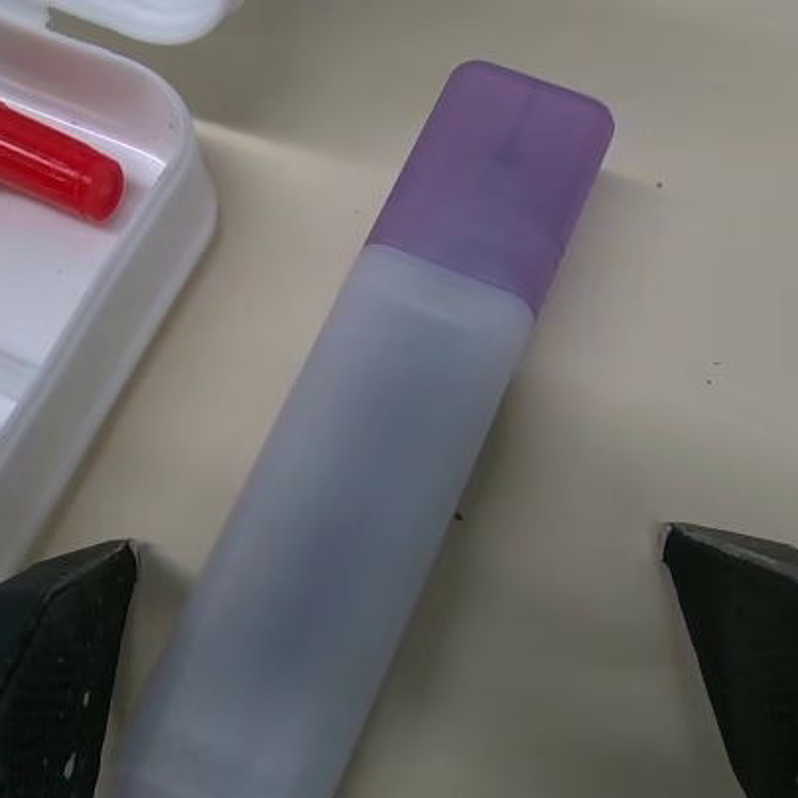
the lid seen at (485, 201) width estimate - 2.4 centimeters
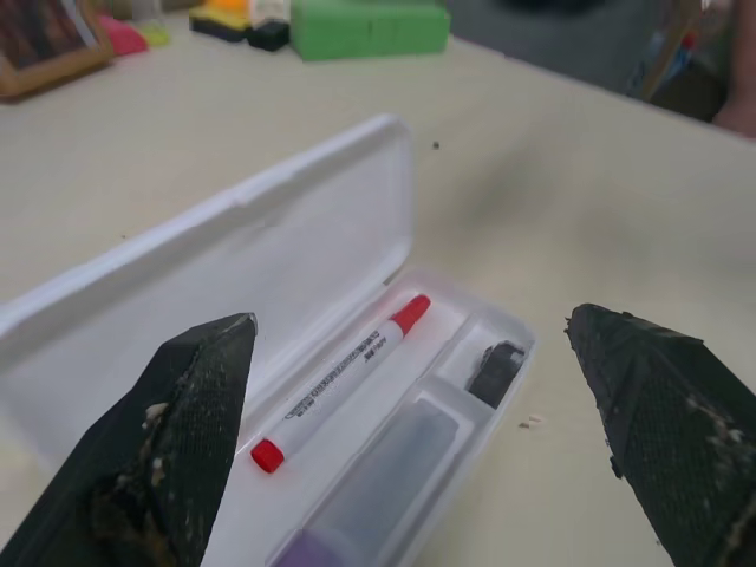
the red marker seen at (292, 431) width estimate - 1.6 centimeters
